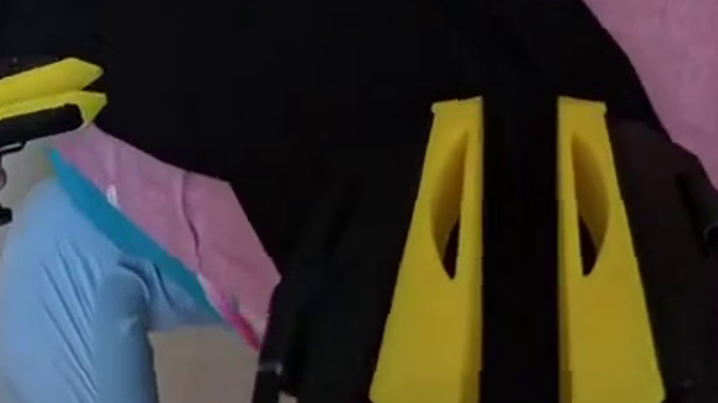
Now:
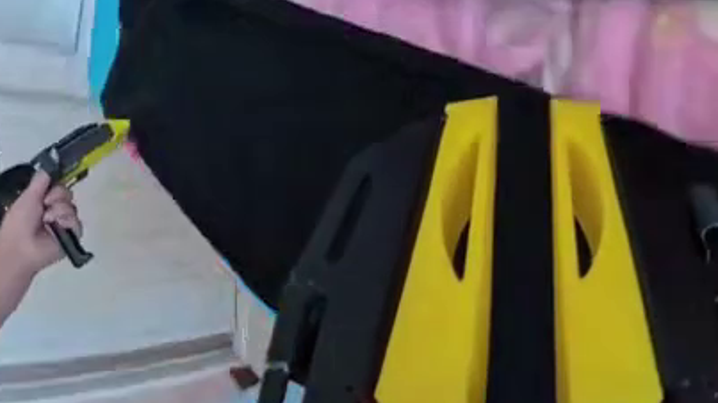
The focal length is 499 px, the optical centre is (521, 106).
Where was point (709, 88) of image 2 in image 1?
out of view
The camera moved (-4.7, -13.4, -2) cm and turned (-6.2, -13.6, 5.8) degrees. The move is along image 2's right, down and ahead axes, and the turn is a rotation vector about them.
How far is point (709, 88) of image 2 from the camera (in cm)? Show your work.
Same point in image 1: out of view, so can't triangulate
Estimated depth ≈ 20.6 cm
